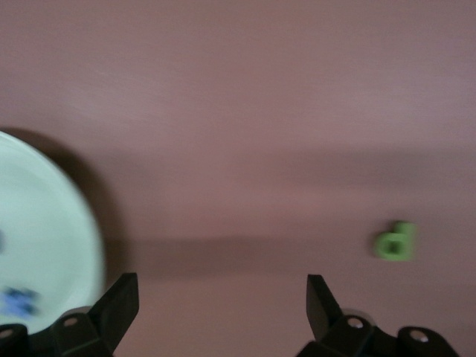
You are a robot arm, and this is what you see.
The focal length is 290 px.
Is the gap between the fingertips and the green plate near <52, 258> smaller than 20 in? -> Yes
